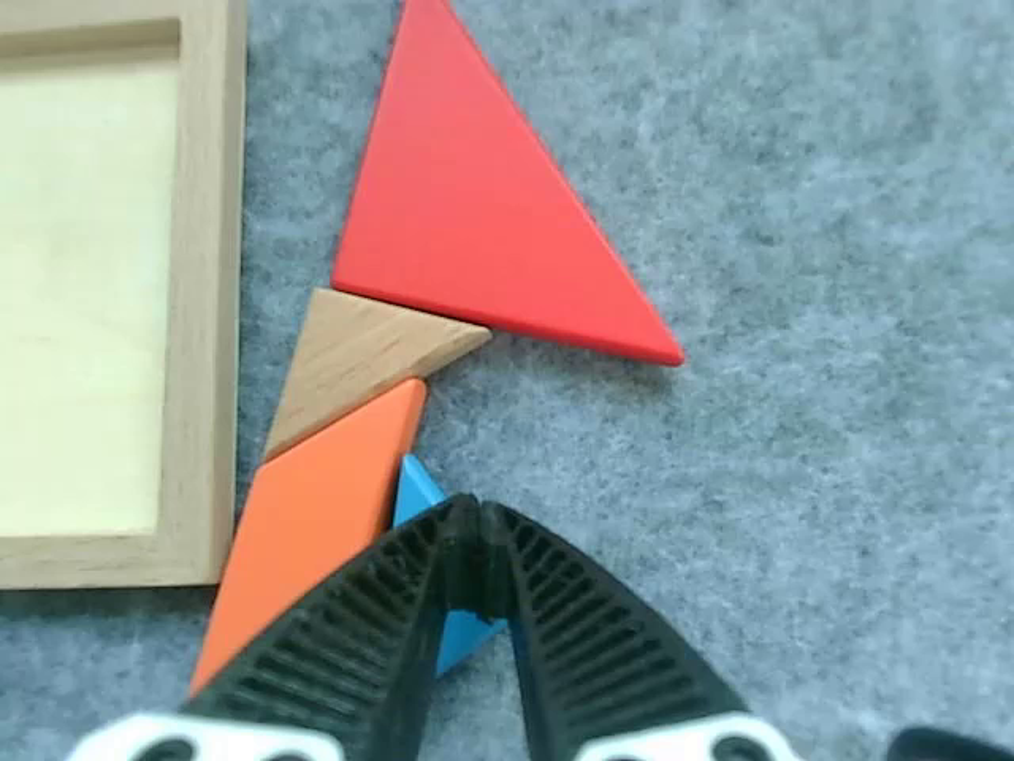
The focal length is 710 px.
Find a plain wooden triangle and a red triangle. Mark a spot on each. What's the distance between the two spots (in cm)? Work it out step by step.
Plain wooden triangle: at (360, 344), depth: about 13.2 cm
Red triangle: at (466, 225), depth: about 13.4 cm
Difference in the image plane: about 3.0 cm
Depth difference = 13.4 - 13.2 = 0.2 cm
Straight-line distance = sqrt(difference in the image plane^2 + depth difference^2) = sqrt(3.0^2 + 0.2^2) = 3.0 cm
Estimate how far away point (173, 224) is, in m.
0.138
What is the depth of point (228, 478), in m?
0.134
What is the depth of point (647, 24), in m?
0.147
